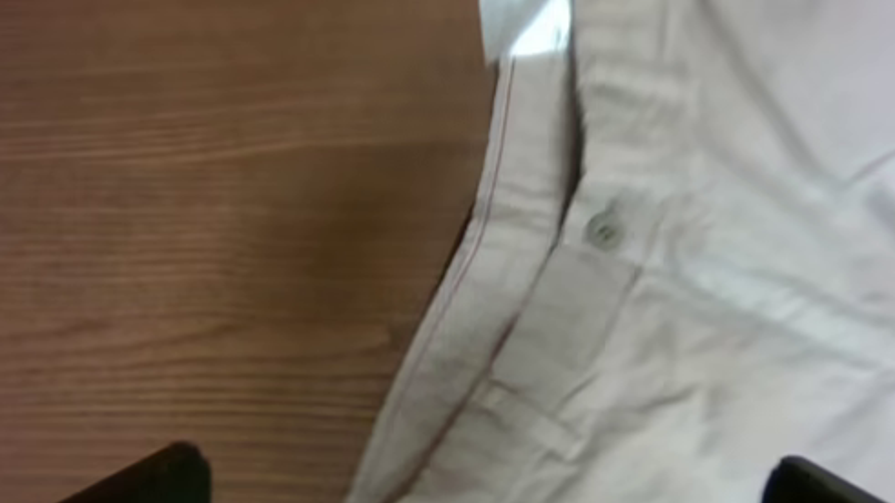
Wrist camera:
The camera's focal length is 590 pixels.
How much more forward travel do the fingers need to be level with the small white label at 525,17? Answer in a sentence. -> Only counting the approach direction, the small white label at 525,17 is forward of the fingertip plane by 23.3 cm.
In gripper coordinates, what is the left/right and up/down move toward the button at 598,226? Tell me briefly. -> Shift 5.2 cm right and 3.6 cm down.
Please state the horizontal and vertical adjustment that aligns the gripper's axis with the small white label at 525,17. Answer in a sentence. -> Lining up the fingers on the small white label at 525,17 means moving them 1.7 cm right and 5.6 cm up.
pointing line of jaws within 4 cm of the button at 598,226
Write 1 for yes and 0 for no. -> 0
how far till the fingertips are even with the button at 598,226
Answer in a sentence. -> To be level with the button at 598,226, the gripper must still advance 19.4 cm.
